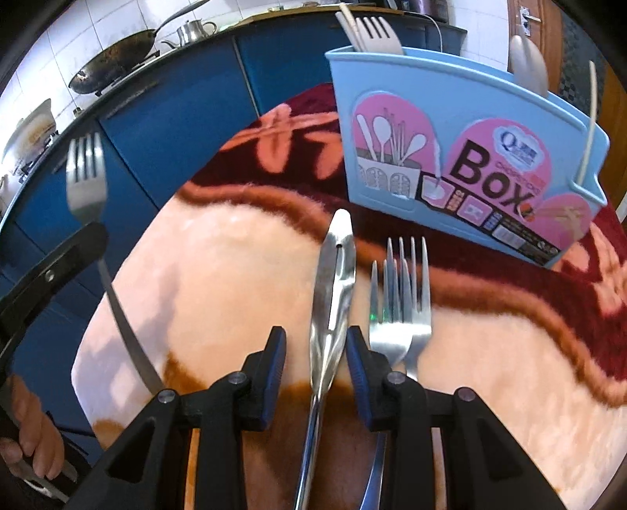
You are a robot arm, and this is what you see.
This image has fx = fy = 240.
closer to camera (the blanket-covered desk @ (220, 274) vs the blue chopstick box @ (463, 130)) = blue chopstick box
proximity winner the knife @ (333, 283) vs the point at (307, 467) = point at (307, 467)
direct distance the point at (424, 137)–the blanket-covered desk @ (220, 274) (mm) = 155
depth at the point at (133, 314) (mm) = 159
